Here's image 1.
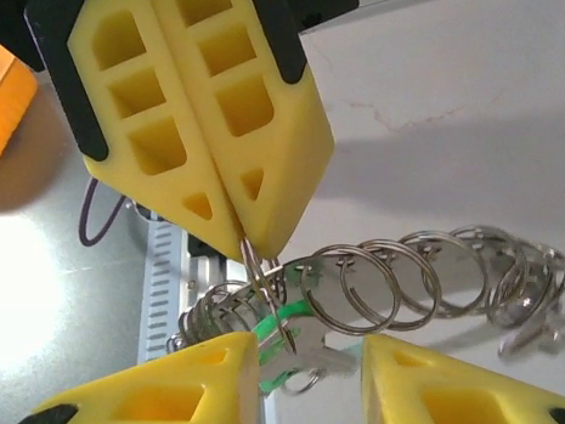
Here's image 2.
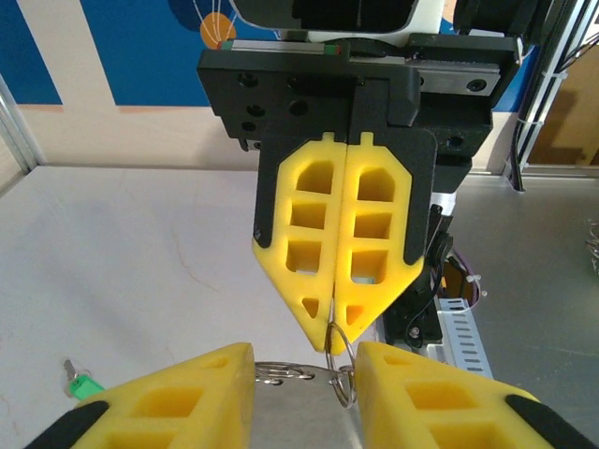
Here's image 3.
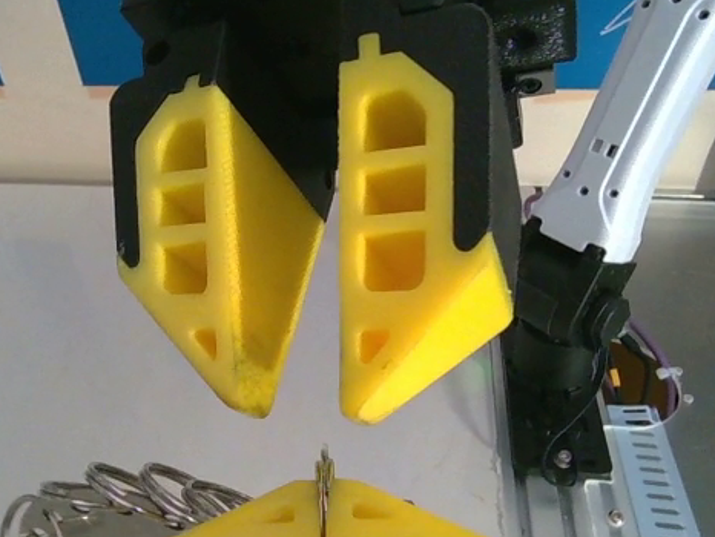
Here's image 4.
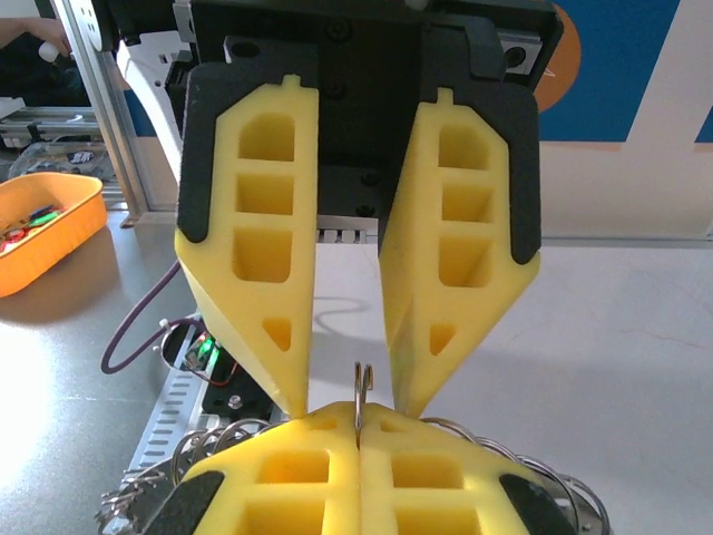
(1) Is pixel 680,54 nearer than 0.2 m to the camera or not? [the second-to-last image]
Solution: No
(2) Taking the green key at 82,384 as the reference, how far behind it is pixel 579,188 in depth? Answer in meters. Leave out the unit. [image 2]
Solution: 0.274
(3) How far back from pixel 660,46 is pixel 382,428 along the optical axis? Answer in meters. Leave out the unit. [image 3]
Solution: 0.113
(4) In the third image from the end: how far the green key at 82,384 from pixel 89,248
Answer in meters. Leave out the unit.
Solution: 0.252
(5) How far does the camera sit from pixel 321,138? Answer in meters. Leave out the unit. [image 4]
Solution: 0.127
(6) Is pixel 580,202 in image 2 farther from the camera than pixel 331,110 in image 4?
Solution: Yes
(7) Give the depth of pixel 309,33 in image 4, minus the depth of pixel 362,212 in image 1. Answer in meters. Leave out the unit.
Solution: -0.368
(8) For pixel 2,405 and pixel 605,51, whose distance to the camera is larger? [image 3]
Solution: pixel 605,51
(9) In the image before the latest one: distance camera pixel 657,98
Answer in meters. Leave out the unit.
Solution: 0.377
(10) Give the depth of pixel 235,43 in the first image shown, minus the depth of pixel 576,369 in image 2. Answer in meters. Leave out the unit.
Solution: -0.329
